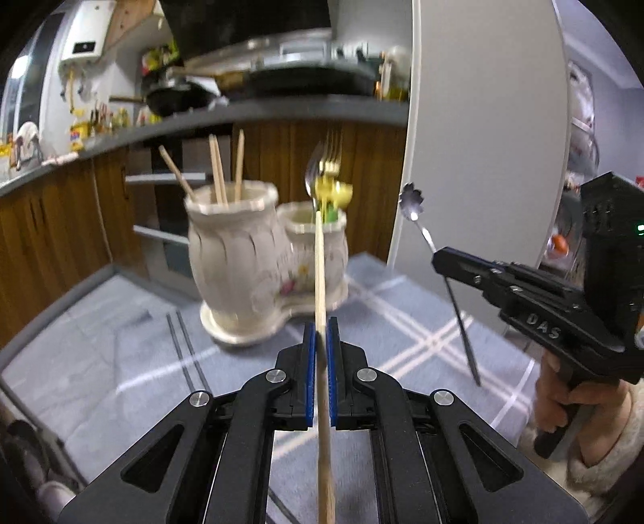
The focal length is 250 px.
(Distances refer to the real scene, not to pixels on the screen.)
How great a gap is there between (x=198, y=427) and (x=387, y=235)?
532 mm

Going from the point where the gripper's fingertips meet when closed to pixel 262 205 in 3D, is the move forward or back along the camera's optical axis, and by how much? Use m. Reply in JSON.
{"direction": "forward", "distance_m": 0.056}

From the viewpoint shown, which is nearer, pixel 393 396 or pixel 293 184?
pixel 393 396

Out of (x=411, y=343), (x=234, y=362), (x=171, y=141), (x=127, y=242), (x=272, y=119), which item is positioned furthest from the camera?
(x=127, y=242)

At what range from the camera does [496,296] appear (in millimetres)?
115

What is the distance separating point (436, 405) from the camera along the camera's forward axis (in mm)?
60

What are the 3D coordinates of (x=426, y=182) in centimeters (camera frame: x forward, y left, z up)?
(36.0, -16.8, 13.5)

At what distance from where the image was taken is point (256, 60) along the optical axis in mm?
681

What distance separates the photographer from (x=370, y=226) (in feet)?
1.781

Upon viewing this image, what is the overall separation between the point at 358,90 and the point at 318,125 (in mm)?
135

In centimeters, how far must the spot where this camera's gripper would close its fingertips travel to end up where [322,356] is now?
2.0

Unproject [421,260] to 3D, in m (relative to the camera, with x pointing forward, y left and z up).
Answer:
(0.419, -0.177, 0.011)

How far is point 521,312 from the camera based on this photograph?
0.099m

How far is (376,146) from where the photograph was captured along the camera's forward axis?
0.457m

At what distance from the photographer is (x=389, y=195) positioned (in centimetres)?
49.7

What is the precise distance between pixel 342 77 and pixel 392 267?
417mm

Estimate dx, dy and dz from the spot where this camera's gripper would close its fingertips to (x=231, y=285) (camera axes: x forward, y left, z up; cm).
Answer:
(6.8, 7.6, 1.8)

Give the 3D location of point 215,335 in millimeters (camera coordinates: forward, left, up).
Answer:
(229, 108, -70)

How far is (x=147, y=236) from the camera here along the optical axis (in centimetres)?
79.4

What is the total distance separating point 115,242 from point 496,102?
1.593 m

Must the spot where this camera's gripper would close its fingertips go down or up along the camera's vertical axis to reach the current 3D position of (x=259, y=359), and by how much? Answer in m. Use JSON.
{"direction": "down", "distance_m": 0.060}

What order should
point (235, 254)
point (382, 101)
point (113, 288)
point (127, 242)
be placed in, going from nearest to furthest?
1. point (235, 254)
2. point (382, 101)
3. point (127, 242)
4. point (113, 288)

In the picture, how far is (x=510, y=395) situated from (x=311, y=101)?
0.586 m

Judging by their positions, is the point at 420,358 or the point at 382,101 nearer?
the point at 420,358

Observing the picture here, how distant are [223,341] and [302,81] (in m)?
0.491

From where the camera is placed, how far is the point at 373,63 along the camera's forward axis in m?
0.616

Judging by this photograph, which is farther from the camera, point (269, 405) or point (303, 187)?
point (303, 187)
